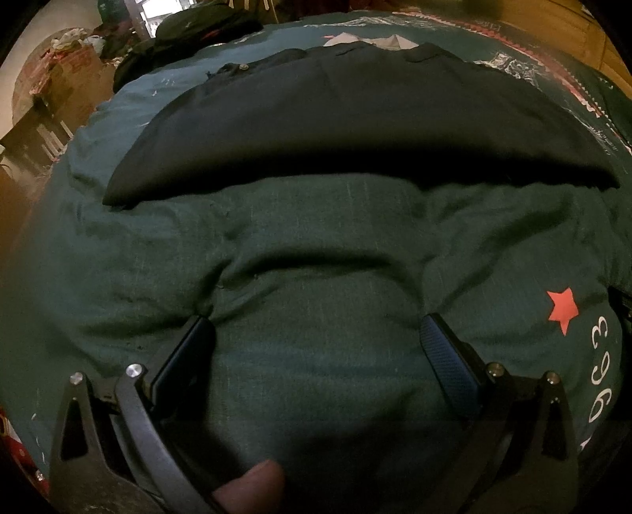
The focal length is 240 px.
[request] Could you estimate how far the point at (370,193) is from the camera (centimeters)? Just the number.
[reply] 11.8
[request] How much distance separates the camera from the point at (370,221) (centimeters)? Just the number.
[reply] 11.3
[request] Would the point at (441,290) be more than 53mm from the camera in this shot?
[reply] Yes
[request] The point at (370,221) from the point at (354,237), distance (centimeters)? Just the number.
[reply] 1.2
